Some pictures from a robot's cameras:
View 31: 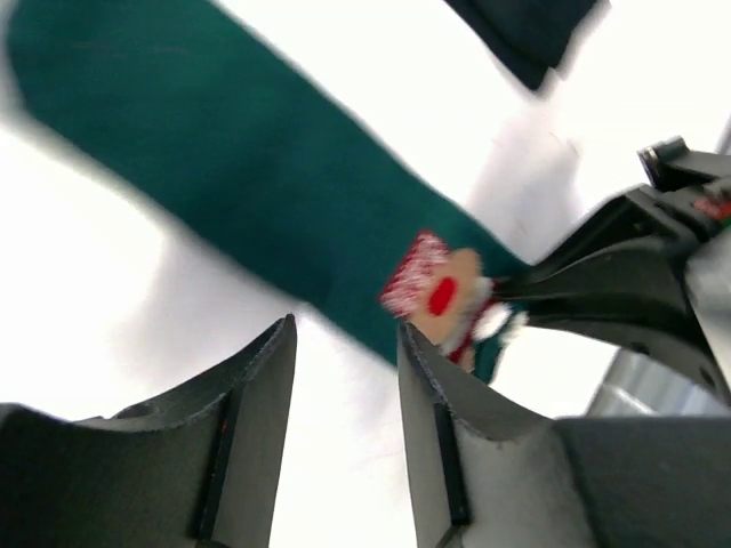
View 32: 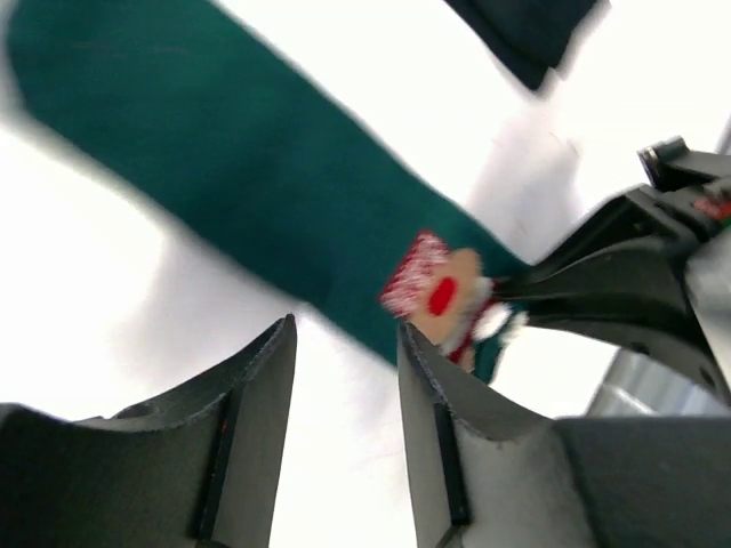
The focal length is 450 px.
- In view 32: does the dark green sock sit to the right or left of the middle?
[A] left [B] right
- [A]
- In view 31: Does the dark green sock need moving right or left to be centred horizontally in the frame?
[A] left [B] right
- [B]
